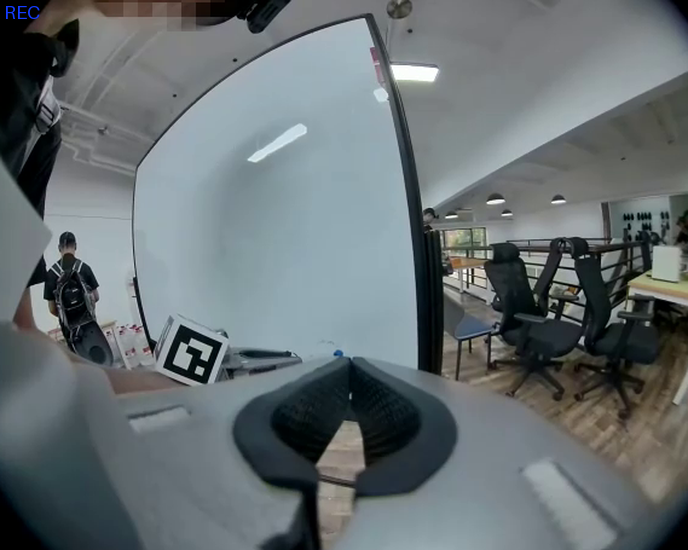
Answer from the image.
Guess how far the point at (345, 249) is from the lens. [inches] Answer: around 11.5 in
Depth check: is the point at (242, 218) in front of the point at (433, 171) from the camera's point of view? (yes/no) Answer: yes
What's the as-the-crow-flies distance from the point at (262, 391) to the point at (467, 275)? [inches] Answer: around 171.2 in
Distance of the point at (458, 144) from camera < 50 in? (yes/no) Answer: no
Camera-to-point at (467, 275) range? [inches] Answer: around 136.7 in
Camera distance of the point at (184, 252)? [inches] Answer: around 16.8 in
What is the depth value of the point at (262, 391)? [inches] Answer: around 2.4 in
